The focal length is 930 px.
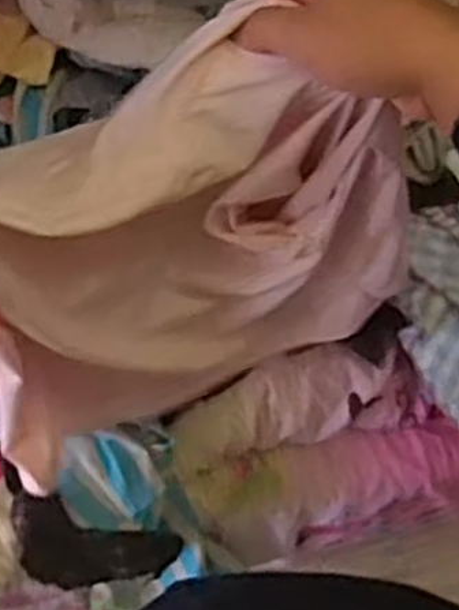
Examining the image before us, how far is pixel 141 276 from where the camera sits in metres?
0.680

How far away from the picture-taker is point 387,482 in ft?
3.552

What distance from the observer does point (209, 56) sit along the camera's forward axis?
475 millimetres

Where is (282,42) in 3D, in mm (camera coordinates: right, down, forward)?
(26, -127, 442)

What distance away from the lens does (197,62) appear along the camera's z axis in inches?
18.77

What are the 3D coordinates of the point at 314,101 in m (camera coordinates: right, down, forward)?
(0.044, -0.105, 0.475)

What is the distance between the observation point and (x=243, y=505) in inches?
41.39

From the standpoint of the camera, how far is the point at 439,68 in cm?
41.0

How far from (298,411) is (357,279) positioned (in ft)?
1.074

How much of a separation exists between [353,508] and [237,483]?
0.468 feet

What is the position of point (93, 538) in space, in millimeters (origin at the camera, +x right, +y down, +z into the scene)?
(-129, 215, 929)

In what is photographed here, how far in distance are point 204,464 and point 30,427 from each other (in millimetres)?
318

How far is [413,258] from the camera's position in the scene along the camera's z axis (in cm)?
98.3

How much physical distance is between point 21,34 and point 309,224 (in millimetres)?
491

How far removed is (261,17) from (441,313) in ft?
1.866

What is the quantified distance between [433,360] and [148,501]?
317 millimetres

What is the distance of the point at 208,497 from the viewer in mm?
1038

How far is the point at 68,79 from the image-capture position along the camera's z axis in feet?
3.228
